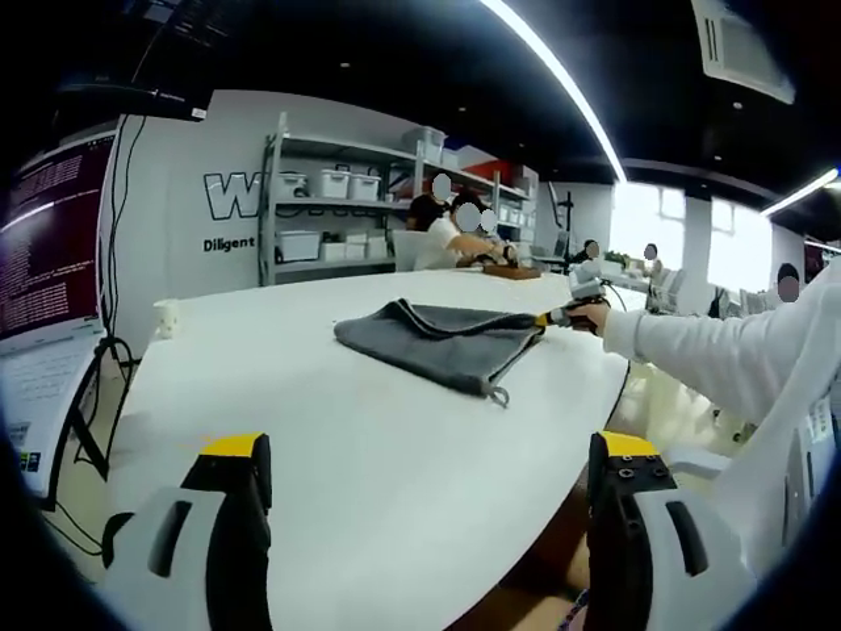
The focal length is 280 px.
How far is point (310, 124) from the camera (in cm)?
230.3
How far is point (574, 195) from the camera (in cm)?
528.5
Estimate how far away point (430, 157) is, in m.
2.865
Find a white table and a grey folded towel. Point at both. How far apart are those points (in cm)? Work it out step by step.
White table: pixel (302, 395), depth ≈ 34.9 cm
Grey folded towel: pixel (440, 345), depth ≈ 52.0 cm
Gap across the image ≈ 20.6 cm
Depth gap = 52.0 - 34.9 = 17.1 cm
Total distance = √(gap across the image² + depth gap²) = √(20.6² + 17.1²) = 26.8 cm
